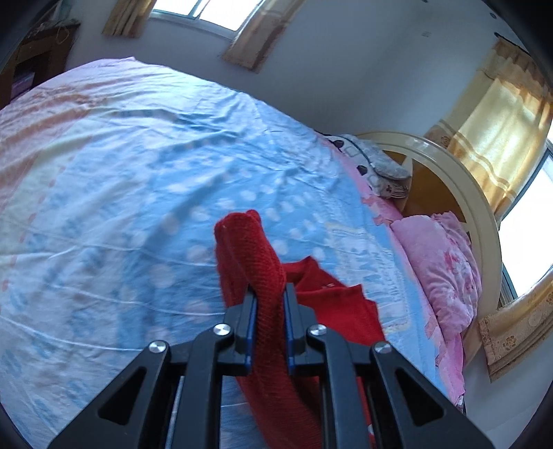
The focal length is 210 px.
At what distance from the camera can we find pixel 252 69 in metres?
1.374

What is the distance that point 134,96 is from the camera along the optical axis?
1.303 feet

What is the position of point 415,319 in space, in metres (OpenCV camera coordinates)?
(0.403, 0.234, 0.451)

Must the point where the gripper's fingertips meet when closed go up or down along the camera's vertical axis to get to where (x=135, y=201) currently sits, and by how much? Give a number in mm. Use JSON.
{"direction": "up", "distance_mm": 79}

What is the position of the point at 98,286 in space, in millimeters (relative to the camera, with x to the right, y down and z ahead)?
(-173, 51, 156)

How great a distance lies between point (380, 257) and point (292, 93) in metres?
1.770

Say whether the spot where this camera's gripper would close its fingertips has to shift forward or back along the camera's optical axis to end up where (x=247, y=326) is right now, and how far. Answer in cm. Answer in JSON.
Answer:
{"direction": "back", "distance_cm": 5.3}

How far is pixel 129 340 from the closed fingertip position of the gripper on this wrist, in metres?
0.146

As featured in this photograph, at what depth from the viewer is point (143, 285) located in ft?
0.618

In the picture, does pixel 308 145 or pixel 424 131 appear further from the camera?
pixel 424 131

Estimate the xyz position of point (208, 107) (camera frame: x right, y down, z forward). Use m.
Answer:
(-0.203, -0.423, 0.584)

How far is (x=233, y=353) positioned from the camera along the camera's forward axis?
6.6cm

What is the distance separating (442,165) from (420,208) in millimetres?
327

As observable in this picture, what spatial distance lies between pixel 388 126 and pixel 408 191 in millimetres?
636

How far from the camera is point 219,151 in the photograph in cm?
43.1

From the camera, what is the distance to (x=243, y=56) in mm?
1234

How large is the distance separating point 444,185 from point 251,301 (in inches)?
53.45

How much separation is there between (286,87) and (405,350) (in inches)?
80.12

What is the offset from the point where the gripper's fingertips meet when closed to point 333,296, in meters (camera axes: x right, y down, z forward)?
(0.098, 0.060, 0.177)

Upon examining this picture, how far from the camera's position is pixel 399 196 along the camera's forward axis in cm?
114.4

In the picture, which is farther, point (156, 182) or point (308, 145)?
point (308, 145)

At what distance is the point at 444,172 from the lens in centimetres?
91.2

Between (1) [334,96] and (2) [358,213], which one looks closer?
(2) [358,213]

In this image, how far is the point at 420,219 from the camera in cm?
78.3

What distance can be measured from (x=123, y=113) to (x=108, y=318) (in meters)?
0.438

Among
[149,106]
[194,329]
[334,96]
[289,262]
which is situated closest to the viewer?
[194,329]

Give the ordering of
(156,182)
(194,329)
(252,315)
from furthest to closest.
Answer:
1. (156,182)
2. (194,329)
3. (252,315)
